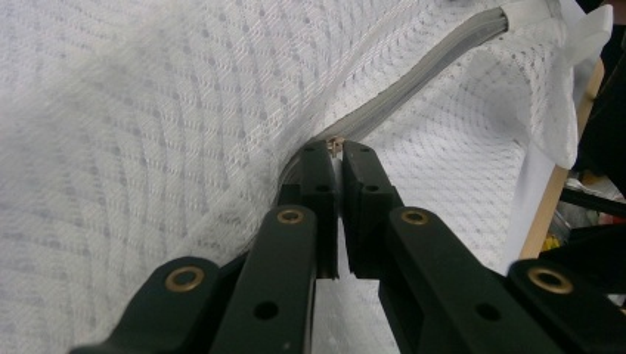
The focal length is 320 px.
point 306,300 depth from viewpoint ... 5.3 cm.
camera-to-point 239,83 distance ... 11.6 cm.
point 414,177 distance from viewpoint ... 14.2 cm.
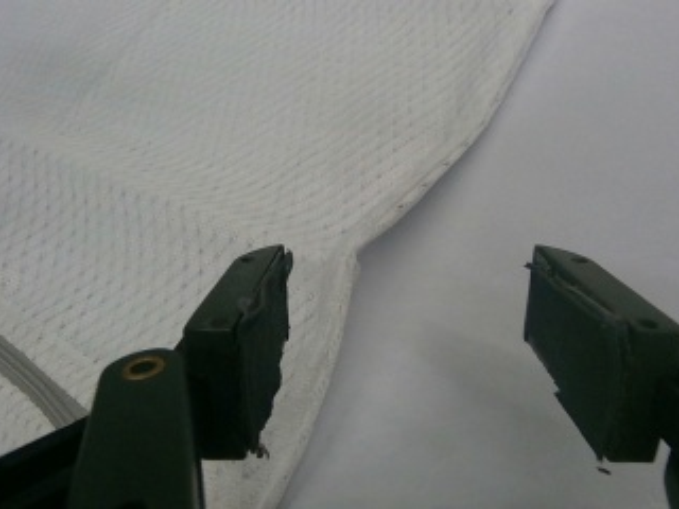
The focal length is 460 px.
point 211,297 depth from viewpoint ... 7.9 cm.
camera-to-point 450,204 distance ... 16.2 cm.
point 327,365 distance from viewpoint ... 14.0 cm.
